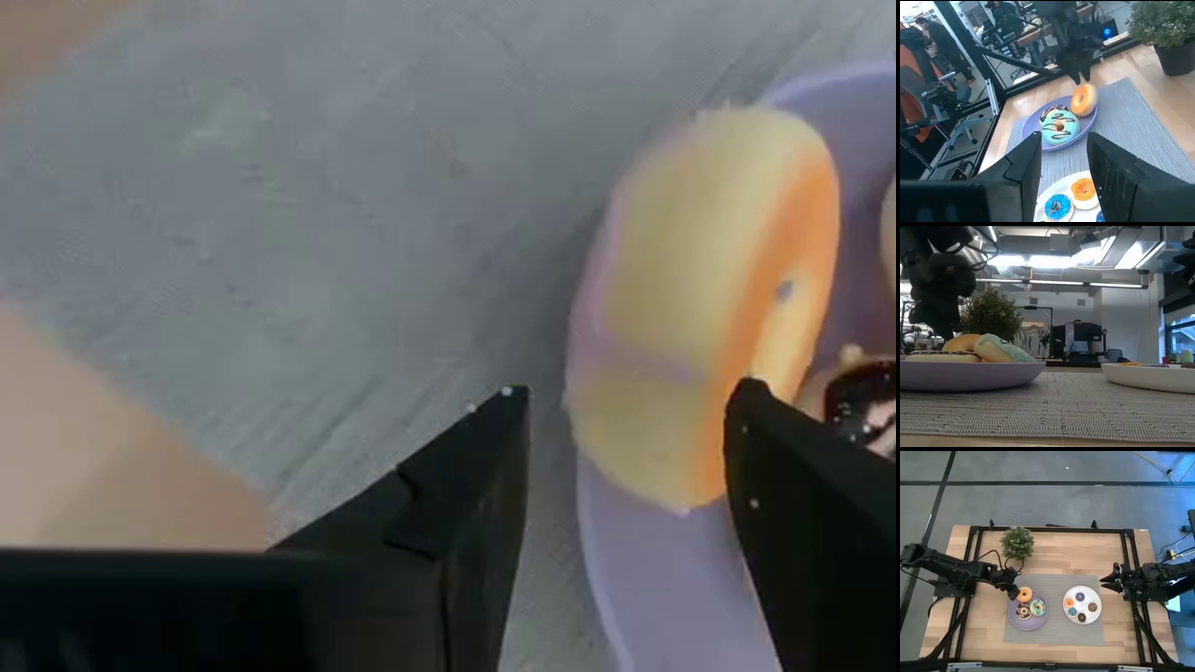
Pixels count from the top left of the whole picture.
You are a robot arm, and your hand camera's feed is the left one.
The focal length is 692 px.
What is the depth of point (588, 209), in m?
0.176
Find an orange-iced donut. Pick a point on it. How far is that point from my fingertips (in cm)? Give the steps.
Where the fingertips would meet: at (606, 416), depth ≈ 11.0 cm
Orange-iced donut: at (707, 322), depth ≈ 11.5 cm
Forward = object depth - fingertip depth = 11.5 - 11.0 = 0.5 cm
Right of the fingertips ≈ 1.7 cm
Down from the fingertips ≈ -1.5 cm
Total distance = √(forward² + right² + down²) = √(0.5² + 1.7² + (-1.5)²) = 2.3 cm
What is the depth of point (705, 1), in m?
0.188
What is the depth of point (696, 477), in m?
0.119
